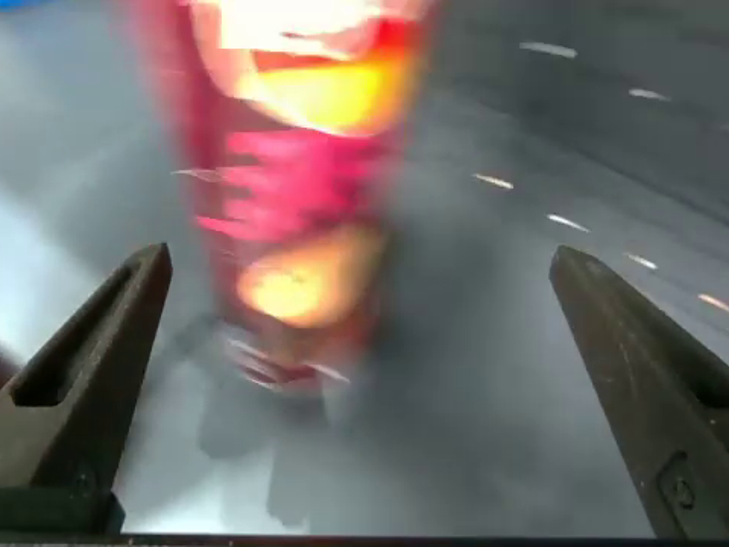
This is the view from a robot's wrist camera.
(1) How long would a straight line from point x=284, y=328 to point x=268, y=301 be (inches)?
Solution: 0.6 inches.
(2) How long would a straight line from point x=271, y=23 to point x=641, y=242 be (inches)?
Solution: 8.0 inches.
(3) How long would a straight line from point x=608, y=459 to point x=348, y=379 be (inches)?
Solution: 4.6 inches.
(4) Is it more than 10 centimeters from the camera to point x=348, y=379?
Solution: Yes.
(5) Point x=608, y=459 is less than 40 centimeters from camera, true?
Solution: Yes.
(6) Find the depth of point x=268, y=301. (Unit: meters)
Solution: 0.153 meters.
